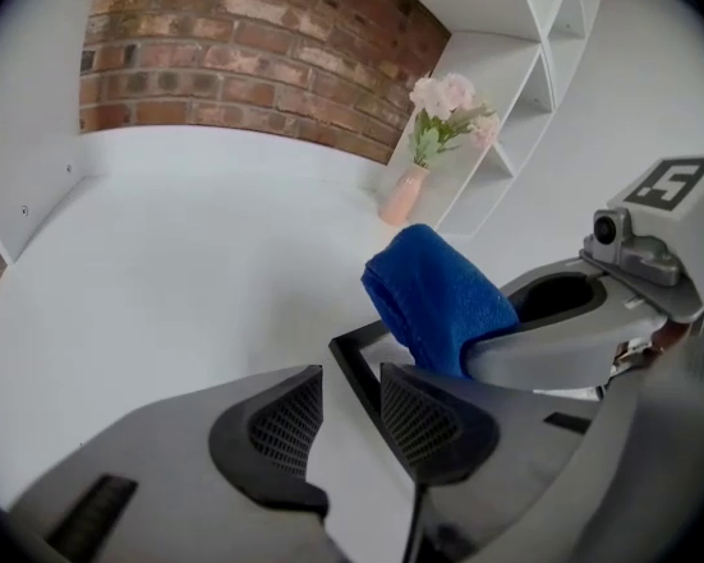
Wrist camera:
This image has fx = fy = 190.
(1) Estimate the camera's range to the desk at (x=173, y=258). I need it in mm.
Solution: about 142 mm
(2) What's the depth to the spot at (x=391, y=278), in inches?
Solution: about 3.4 in
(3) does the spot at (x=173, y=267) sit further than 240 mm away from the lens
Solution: no
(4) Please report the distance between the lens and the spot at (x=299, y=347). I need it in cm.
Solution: about 14.0 cm
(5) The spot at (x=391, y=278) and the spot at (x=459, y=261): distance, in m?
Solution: about 0.032 m
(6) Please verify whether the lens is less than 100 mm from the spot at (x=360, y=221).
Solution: no
